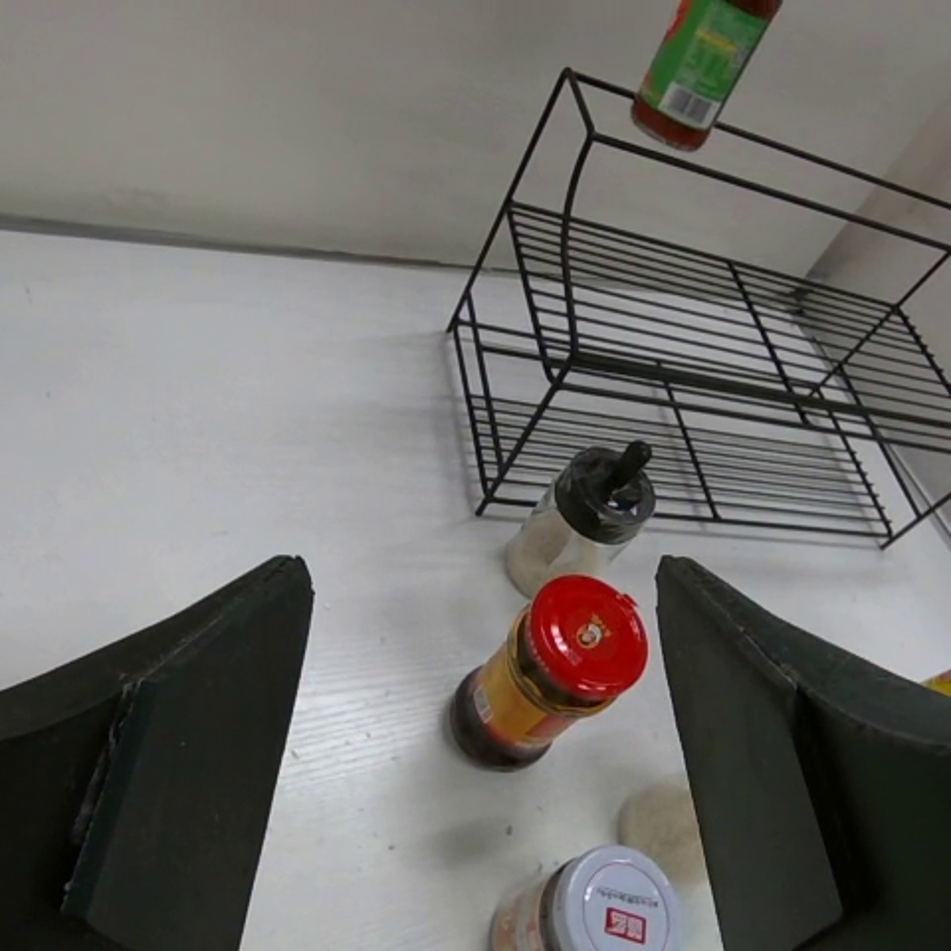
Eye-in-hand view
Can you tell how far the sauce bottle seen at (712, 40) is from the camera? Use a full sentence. The sauce bottle seen at (712, 40) lies at roughly 44.9 cm from the camera.
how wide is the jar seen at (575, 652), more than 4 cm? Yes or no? yes
